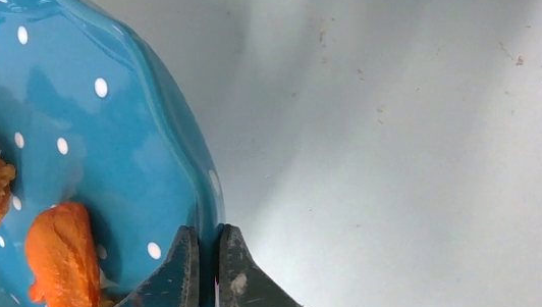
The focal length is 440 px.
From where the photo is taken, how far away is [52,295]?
15.6 cm

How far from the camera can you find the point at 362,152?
0.198 meters

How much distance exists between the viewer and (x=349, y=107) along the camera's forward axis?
0.197 m

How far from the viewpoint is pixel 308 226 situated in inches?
8.60

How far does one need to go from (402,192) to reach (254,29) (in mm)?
101

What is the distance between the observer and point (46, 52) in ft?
0.541

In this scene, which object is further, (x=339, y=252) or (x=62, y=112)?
(x=339, y=252)

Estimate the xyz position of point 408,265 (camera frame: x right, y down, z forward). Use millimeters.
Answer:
(59, 49, 197)

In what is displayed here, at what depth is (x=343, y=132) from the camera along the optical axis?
0.201m

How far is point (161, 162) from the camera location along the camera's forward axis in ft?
0.484

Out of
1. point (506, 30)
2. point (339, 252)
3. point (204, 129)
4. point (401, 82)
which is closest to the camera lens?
point (506, 30)

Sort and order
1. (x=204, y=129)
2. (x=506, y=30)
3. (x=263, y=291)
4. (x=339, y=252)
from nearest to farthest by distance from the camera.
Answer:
1. (x=263, y=291)
2. (x=506, y=30)
3. (x=339, y=252)
4. (x=204, y=129)

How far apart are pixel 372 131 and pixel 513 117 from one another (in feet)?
0.166

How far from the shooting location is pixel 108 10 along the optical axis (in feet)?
0.857

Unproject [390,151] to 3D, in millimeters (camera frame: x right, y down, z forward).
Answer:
(49, 0, 192)

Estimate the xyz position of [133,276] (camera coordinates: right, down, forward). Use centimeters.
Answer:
(-5.4, 4.8, 16.3)

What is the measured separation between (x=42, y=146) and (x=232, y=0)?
0.113 m

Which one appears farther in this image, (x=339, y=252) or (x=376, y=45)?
(x=339, y=252)

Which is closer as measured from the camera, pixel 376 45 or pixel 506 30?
pixel 506 30

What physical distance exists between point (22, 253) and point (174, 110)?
13.2 centimetres

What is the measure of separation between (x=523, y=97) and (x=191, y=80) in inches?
5.94

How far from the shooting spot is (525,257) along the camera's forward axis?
17.4 cm

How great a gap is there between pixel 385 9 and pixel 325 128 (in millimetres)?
54
